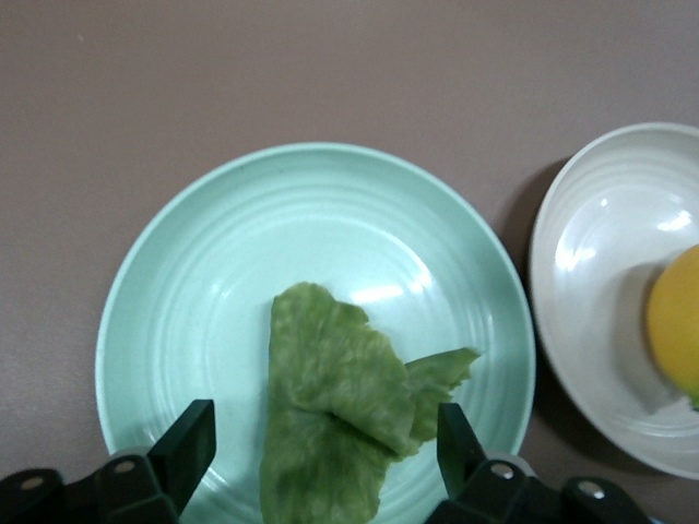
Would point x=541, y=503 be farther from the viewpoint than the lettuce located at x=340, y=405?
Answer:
No
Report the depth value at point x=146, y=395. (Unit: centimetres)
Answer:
19 cm
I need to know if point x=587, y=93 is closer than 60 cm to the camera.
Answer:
Yes
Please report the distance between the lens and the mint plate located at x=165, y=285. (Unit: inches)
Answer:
8 in
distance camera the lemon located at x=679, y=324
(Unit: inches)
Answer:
8 in
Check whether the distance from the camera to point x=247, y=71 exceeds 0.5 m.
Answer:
No
